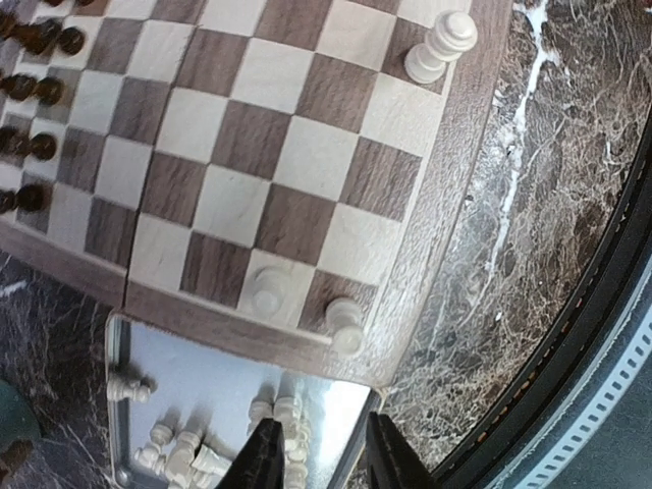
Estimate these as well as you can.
1. Straight-line distance, the surface at x=219, y=234 to the surface at x=264, y=138 (mm)? Leave out the unit.
47
2. Straight-line distance, the surface at x=237, y=342 to the surface at x=404, y=125 (mm)? Leave out the unit.
127
3. Straight-line distance, the surface at x=361, y=302 to the surface at x=454, y=166 (mm)? Leave out the unit.
75
